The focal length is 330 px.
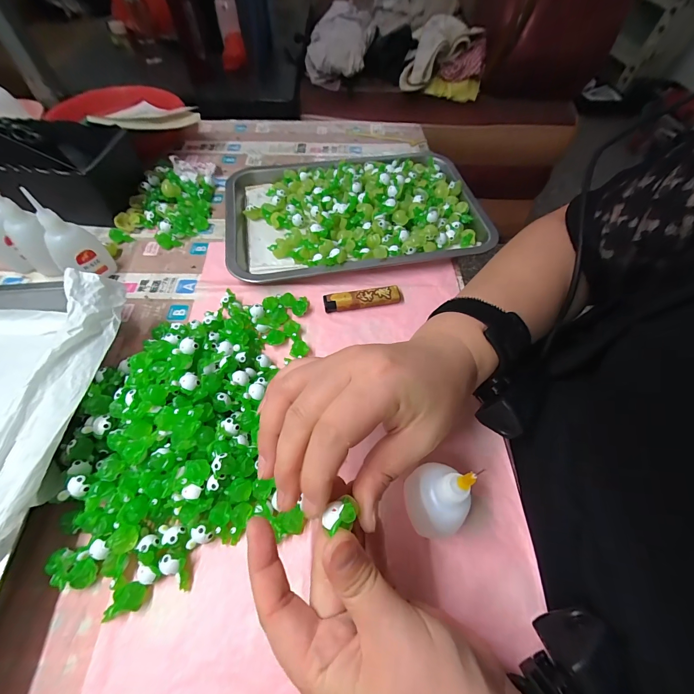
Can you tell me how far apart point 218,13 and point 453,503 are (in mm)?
1279

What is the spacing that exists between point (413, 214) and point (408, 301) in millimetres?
113

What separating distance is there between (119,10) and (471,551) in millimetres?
1534

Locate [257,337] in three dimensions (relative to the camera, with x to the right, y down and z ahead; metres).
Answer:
(-0.088, -0.009, 0.321)

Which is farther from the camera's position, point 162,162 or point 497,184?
point 497,184

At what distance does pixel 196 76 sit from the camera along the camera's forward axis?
873mm

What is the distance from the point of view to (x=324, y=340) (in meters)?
0.325

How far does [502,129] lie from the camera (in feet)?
2.946

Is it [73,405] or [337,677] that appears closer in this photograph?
[337,677]

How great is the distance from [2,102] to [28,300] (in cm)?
37.4

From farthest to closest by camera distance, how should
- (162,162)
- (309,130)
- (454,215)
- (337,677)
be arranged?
(309,130)
(162,162)
(454,215)
(337,677)

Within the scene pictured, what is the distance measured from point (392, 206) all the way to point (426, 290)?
0.378 ft

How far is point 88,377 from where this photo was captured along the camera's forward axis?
0.243m

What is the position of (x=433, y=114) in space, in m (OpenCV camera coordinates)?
(0.237, -0.637, 0.891)

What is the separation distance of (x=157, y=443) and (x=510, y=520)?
0.265m

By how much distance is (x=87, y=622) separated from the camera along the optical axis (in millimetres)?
206

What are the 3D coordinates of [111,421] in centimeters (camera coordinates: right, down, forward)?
(-18.1, 5.7, 24.9)

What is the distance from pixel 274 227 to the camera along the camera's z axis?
0.401 meters

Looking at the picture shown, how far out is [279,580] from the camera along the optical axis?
0.173 m

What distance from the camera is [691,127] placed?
142.7 centimetres

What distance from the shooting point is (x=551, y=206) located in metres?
1.479

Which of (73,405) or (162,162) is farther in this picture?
(162,162)

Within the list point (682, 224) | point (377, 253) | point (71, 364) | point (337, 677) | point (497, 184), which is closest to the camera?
point (337, 677)
